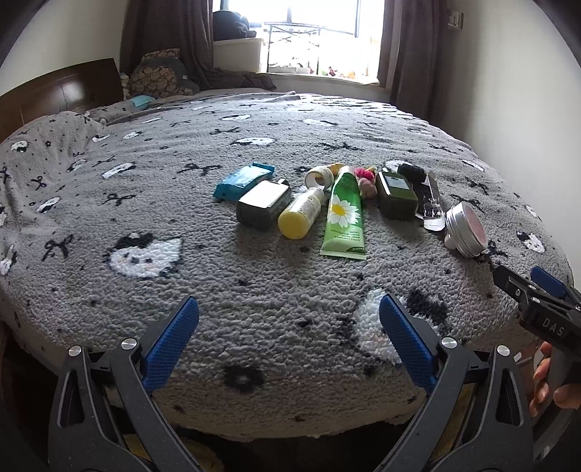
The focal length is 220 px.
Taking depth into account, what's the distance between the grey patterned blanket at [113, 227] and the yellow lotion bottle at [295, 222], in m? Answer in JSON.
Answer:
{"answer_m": 0.236}
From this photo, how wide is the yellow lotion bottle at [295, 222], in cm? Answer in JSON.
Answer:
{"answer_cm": 2.9}
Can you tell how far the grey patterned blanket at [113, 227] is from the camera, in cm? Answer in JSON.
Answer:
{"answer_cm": 22.5}
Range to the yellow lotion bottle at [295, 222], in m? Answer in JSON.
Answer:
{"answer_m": 0.215}
